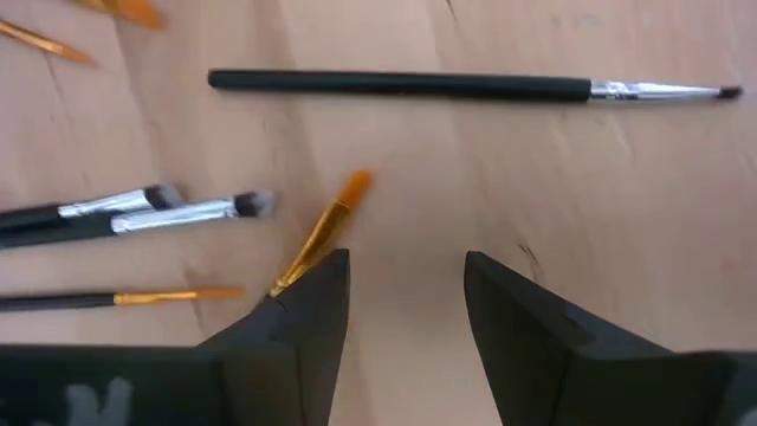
If your gaze crosses the photo side to side and lands on the long handle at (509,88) earlier than the thin paintbrush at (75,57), which edge is it heading toward, left or right?
Answer: left
If the long handle were pushed sideways until it fit snugly against the thin paintbrush, which way would it travel in the photo, right or left?
Answer: left
